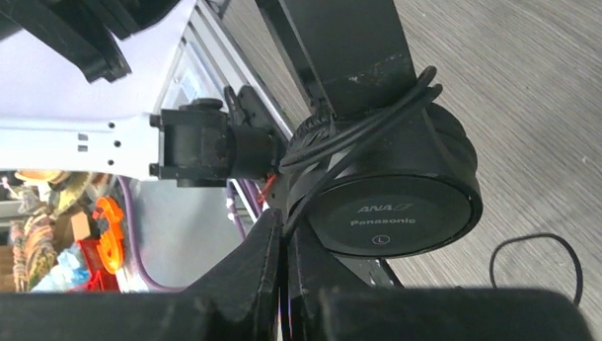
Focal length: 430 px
quick check: point 103,200 or point 11,3 closer to cam?
Answer:
point 11,3
24 centimeters — is point 171,147 closer than that to the camera?
Answer:
no
Guess how far point 594,330 is from the lens. Answer in cm. Digits only.
Answer:
27.8
From this vantage point, how far off is point 385,210, in cm? Digits only.
Answer:
14.1
Give me the range from the camera to point 261,136. Answer in cm. Digits only.
Answer:
48.4
Estimate the camera's range to point 242,54. Answer in cm. Digits only.
Answer:
58.0
